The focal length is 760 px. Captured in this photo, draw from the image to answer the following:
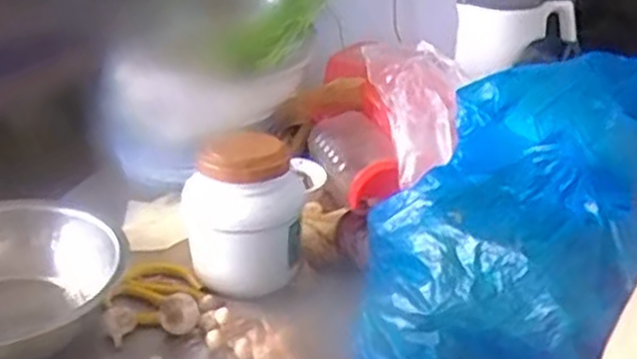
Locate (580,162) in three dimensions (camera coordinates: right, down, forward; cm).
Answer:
(23.2, -1.5, 69.6)

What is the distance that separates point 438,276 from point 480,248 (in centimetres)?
4.1

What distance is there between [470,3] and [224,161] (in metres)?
0.628

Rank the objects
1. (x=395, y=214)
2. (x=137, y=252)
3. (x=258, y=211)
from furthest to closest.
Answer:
(x=137, y=252) > (x=258, y=211) > (x=395, y=214)

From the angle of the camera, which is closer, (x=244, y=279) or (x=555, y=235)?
(x=555, y=235)

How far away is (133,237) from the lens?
3.169 ft

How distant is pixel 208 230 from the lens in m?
0.848

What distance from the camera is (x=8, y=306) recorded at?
2.765 feet

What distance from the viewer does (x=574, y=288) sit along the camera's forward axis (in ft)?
2.013

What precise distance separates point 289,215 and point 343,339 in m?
0.147

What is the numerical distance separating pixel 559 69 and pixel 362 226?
0.940ft

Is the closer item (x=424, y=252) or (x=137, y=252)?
(x=424, y=252)

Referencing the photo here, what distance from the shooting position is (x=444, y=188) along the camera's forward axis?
2.308 feet

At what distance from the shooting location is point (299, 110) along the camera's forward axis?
119.4 cm

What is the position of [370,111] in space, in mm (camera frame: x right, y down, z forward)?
(74, -98, 1102)

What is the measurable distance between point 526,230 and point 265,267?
0.308 m

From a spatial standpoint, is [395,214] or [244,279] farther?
[244,279]

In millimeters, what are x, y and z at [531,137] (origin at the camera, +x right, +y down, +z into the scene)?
(198, -39, 726)

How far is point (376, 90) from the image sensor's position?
1054mm

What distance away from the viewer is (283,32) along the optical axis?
3.802 feet

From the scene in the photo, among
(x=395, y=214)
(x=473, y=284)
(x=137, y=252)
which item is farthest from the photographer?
(x=137, y=252)

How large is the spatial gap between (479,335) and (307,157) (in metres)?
0.508

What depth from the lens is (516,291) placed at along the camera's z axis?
0.619m
